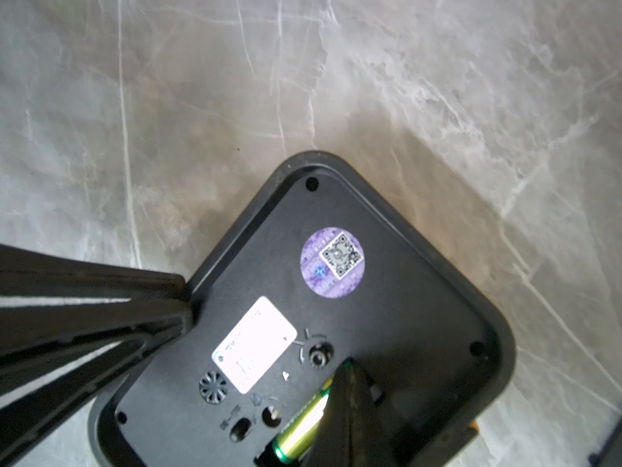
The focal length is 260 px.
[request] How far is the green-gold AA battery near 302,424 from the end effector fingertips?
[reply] 0.024 metres
